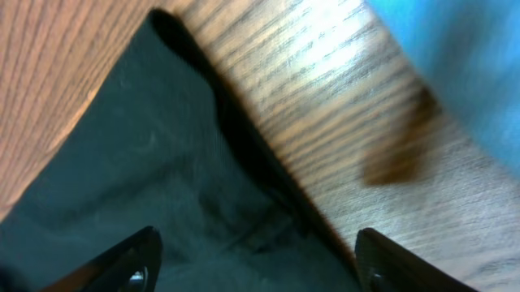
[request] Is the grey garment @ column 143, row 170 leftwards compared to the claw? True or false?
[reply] True.
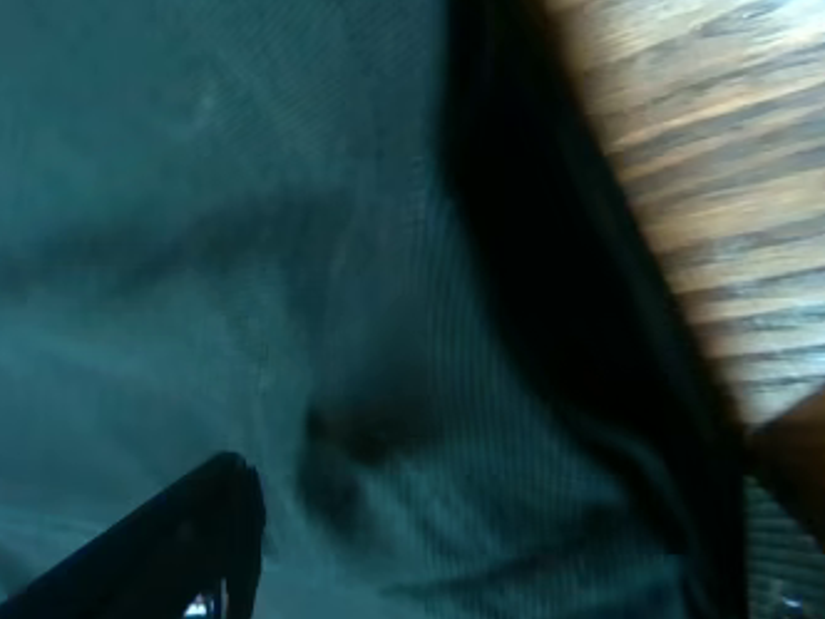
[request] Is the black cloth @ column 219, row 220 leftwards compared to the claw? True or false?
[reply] True.
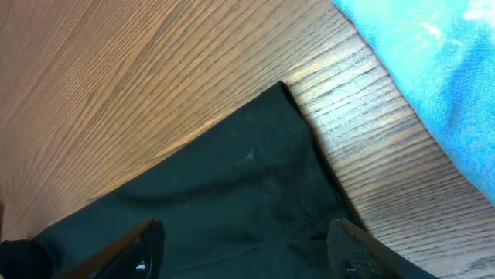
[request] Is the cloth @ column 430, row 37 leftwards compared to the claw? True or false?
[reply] False.
